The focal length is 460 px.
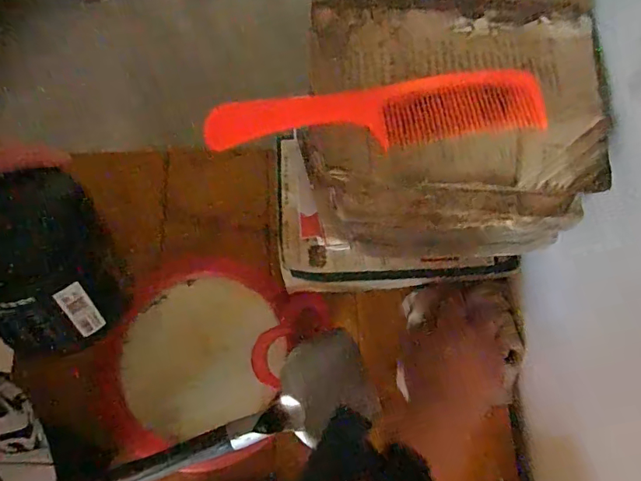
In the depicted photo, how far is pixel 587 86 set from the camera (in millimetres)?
319

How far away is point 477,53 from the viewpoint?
0.329m

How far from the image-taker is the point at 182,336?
470mm

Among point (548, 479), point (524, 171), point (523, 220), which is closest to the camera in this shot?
point (524, 171)

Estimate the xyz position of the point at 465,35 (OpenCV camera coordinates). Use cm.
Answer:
(10.4, -14.6, 33.0)

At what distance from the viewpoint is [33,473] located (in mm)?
341

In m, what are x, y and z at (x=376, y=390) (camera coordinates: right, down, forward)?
(0.056, 0.148, 0.453)

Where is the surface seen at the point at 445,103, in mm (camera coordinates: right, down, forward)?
(84, -93, 312)

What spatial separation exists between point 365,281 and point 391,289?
0.139ft

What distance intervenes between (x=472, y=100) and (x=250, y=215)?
0.823 ft

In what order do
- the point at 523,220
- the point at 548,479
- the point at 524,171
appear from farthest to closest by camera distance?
the point at 548,479
the point at 523,220
the point at 524,171

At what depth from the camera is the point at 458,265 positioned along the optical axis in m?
0.460

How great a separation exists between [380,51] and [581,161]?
15.4 cm

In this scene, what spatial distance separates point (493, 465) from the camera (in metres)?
0.445

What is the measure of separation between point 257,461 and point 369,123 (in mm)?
325

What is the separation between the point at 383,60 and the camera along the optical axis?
322 mm

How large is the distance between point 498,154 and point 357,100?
10.0 centimetres

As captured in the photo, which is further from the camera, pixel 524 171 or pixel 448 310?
pixel 448 310

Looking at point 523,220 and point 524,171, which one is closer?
point 524,171

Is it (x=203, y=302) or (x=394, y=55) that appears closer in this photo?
(x=394, y=55)

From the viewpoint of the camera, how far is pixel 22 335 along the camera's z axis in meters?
0.347

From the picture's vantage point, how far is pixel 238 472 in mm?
432

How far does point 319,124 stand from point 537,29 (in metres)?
0.175
